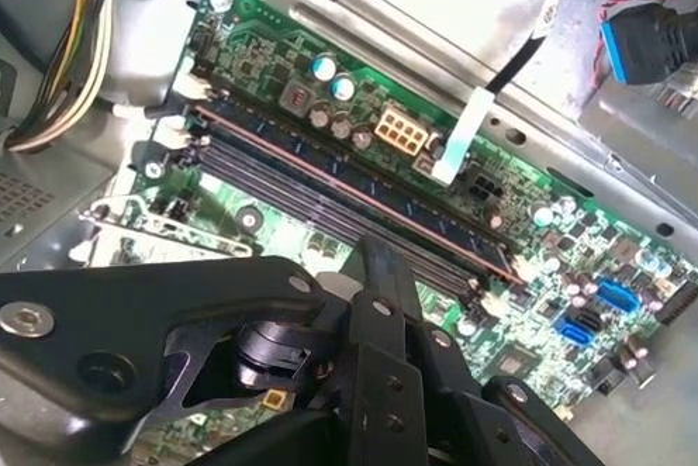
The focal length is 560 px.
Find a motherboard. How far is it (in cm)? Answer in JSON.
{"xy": [304, 152], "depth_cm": 19.9}
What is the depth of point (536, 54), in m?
0.220
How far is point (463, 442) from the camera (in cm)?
8.9
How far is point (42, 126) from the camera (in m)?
0.211
